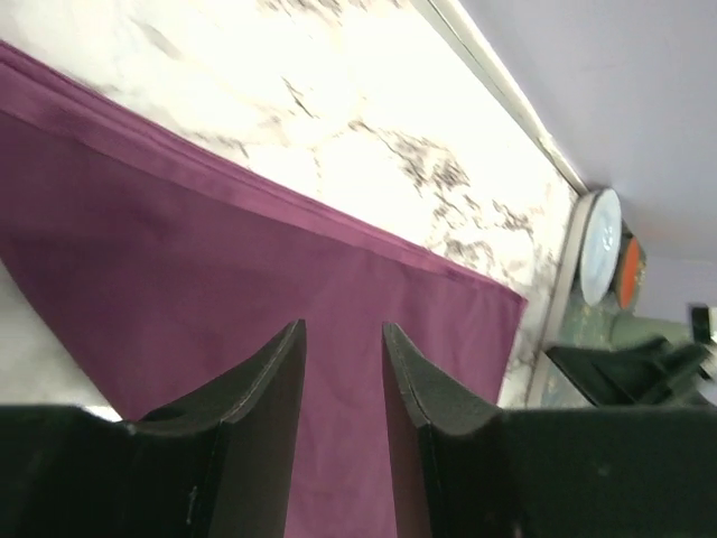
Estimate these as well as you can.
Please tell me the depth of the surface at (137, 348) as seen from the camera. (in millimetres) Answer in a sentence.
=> It's about 171 millimetres away.
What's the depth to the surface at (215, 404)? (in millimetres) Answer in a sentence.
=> Its depth is about 79 millimetres.
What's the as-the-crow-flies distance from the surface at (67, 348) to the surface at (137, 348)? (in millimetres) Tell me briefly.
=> 23 millimetres or so.
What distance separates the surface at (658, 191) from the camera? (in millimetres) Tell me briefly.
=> About 524 millimetres from the camera.
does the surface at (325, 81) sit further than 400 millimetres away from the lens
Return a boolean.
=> False
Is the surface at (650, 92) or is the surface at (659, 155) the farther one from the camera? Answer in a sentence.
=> The surface at (659, 155) sits farther back.
